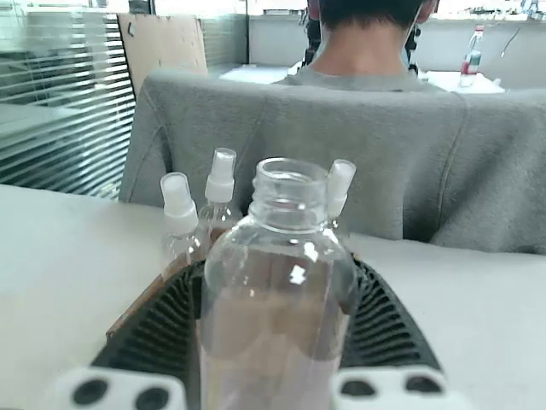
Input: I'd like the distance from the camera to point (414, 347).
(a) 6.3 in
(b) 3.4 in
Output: (b) 3.4 in
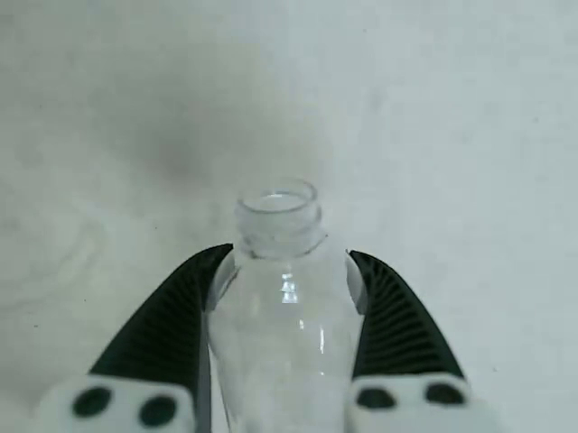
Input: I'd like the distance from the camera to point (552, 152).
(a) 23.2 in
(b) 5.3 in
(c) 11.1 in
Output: (b) 5.3 in
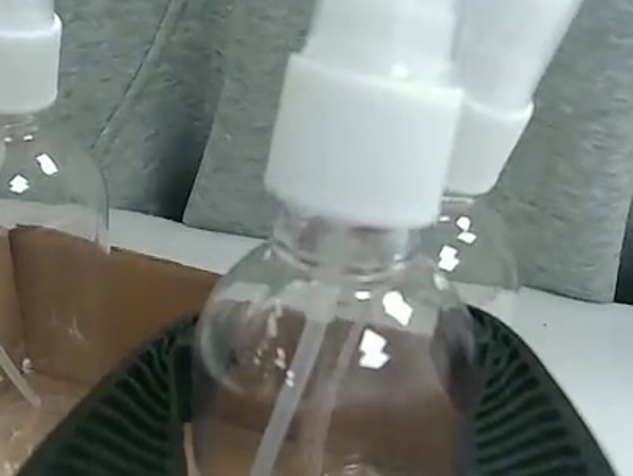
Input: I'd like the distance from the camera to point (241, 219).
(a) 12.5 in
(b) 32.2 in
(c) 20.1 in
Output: (a) 12.5 in
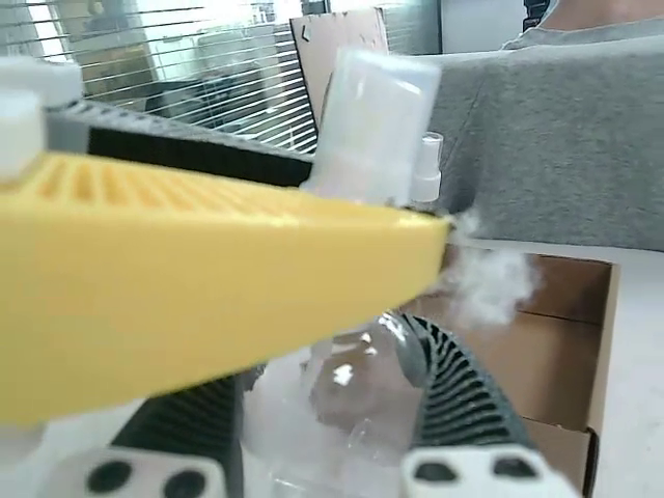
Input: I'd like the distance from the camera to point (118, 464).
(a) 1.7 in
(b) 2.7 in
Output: (b) 2.7 in
